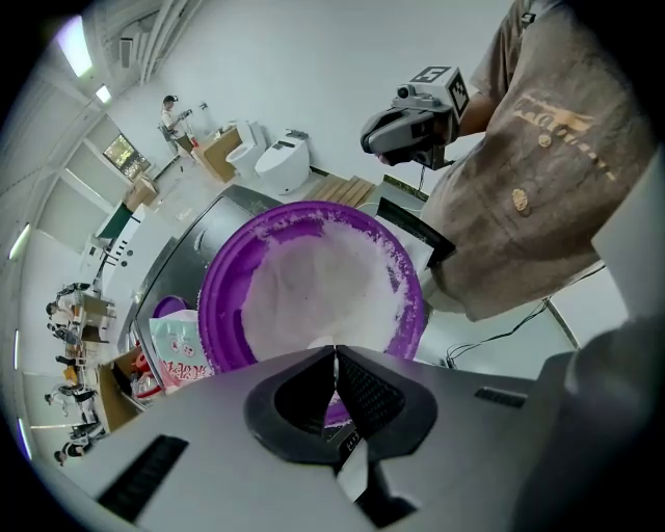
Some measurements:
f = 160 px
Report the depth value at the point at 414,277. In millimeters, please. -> About 98 mm.
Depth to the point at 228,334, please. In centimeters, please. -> About 11.7 cm.
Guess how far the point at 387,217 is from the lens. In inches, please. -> 13.7 in, roughly.
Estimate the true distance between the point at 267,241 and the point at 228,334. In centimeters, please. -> Straight line: 9.3 cm.
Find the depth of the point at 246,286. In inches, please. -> The depth is 6.0 in.
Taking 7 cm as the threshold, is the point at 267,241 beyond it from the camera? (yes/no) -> Yes.
